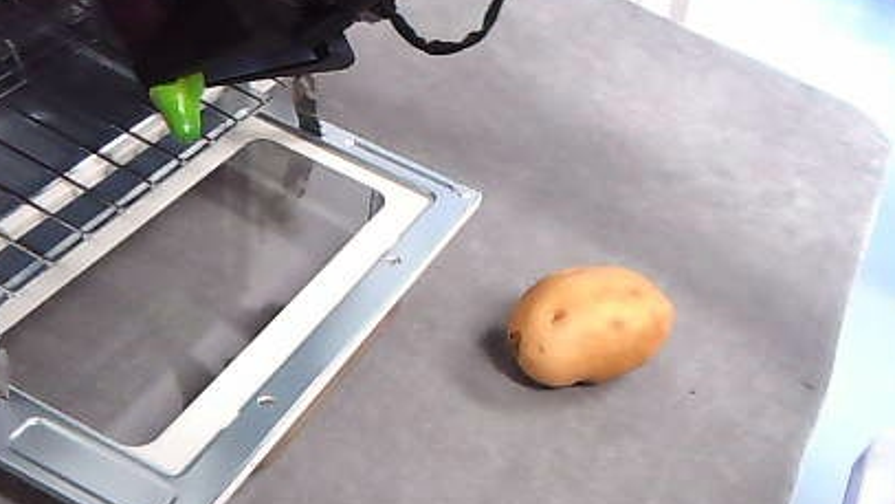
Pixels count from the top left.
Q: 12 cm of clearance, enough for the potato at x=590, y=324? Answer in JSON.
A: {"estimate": true}
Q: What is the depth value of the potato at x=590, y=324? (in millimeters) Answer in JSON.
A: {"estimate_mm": 517}
